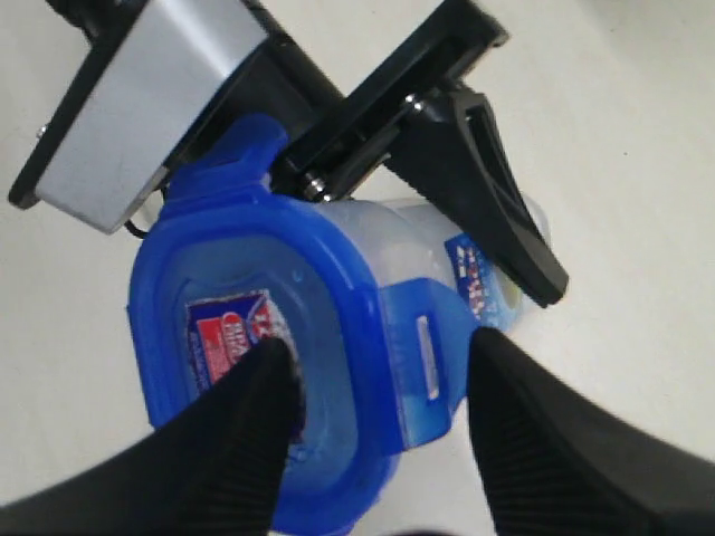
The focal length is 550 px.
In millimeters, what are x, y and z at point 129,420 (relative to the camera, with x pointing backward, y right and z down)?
(-278, -114, 88)

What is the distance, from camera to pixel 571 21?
312 mm

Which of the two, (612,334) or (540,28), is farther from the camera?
(540,28)

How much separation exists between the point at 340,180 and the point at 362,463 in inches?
2.75

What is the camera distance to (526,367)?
9.7cm

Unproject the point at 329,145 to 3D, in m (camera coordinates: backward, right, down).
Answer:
(-0.139, -0.007, -0.025)

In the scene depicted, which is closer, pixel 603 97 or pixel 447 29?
pixel 447 29

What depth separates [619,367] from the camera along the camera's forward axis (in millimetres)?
273

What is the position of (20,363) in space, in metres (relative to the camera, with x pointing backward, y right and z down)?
(-0.288, -0.174, 0.062)

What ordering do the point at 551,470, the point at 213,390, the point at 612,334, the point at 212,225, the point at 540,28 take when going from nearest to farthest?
the point at 551,470
the point at 213,390
the point at 212,225
the point at 612,334
the point at 540,28

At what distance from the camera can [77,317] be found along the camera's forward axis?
29.1cm

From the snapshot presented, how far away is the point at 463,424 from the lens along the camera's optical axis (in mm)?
273

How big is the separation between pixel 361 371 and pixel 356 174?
0.195 ft

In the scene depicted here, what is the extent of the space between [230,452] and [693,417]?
27.0cm

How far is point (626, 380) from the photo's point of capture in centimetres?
27.2

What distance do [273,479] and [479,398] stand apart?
0.133ft

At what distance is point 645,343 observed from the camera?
0.275 meters

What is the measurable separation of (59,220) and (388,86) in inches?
9.41

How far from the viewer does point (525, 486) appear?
81 mm

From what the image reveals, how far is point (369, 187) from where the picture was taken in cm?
30.1

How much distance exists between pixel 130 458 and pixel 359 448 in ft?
0.168

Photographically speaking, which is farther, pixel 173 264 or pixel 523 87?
pixel 523 87

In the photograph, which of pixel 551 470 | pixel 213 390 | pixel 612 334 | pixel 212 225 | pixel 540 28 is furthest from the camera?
pixel 540 28
